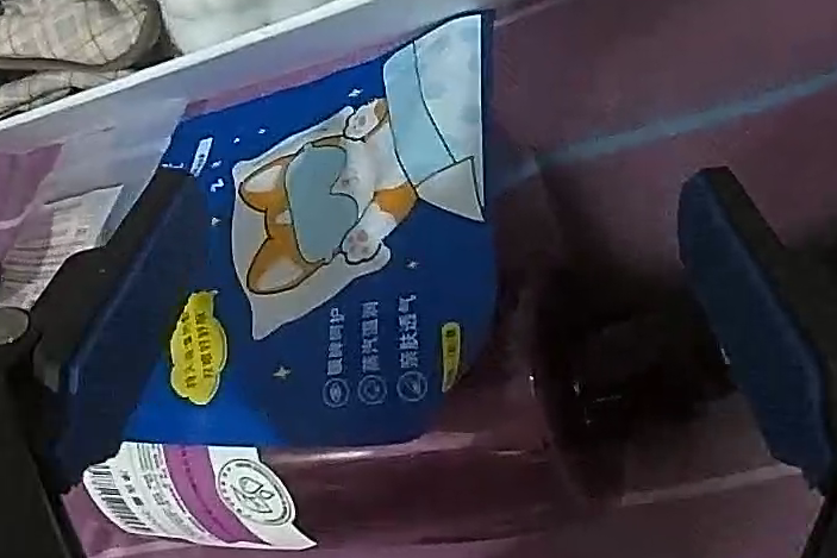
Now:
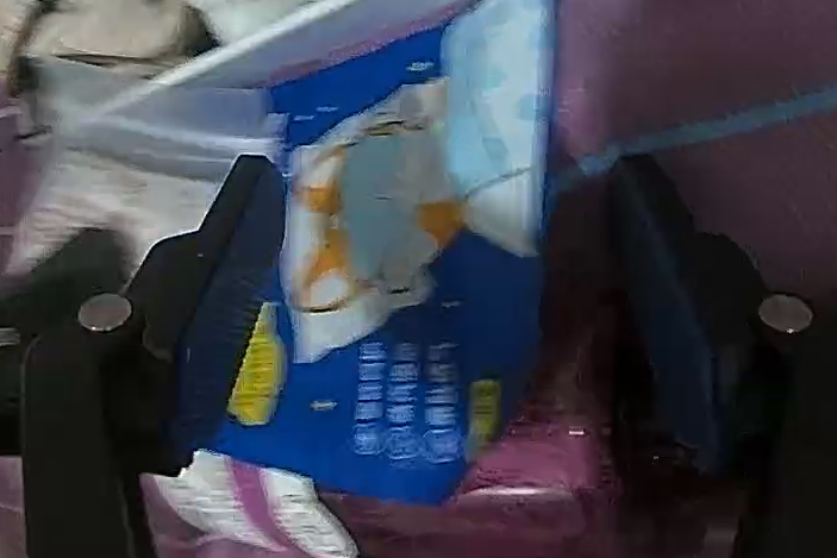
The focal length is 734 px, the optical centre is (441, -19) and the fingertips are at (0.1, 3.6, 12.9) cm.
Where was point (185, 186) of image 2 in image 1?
[108, 191]
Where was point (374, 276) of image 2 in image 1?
[331, 255]
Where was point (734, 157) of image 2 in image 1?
[641, 156]
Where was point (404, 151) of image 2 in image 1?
[351, 156]
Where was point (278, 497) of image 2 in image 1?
[221, 466]
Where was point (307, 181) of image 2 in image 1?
[247, 187]
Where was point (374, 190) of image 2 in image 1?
[323, 189]
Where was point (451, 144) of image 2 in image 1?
[402, 143]
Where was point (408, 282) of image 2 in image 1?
[370, 253]
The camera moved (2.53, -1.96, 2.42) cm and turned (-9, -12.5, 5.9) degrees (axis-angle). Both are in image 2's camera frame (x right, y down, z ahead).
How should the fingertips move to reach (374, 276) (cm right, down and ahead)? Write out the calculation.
Match in image 1: (331, 255)
Lens distortion: large, but it has little effect on this depth
Corrected for the turn = (331, 255) rotated by (9, 12.5, -5.9) degrees = (515, 130)
Parallax in y = 130 - 276 = -146 px
Pixels from centre = 130 - (-19) = 149 px
Depth = (focal length * move down - pixels from centre * move ahead) / parallax = (734 * (-1.96) - 149 * 2.42) / (-146) = (-1438.64 - 360.58) / (-146) = -1799.22 / (-146) = 12.3 cm
Right of the camera ≈ -1.2 cm
Down from the camera ≈ 5.3 cm
From the fingertips = (right, down, depth) - fingertips = (-1.2, 5.3, 12.3) - (0.1, 3.6, 12.9) = (-1.3, 1.7, -0.6) cm
Would closing now pinch that exact spot? maybe
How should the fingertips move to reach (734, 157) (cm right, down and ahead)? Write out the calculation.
Match in image 1: (641, 156)
Lens distortion: large, but it has little effect on this depth
Corrected for the turn = (641, 156) rotated by (9, 12.5, -5.9) degrees = (832, 16)
Parallax in y = 16 - 157 = -141 px
Pixels from centre = 16 - (-19) = 35 px
Depth = (focal length * move down - pixels from centre * move ahead) / parallax = (734 * (-1.96) - 35 * 2.42) / (-141) = (-1438.64 - 84.7) / (-141) = -1523.34 / (-141) = 10.8 cm
Right of the camera ≈ 4.7 cm
Down from the camera ≈ 2.8 cm
From the fingertips = (right, down, depth) - fingertips = (4.7, 2.8, 10.8) - (0.1, 3.6, 12.9) = (4.6, -0.8, -2.1) cm
Would closing now pinch that exact spot? maybe
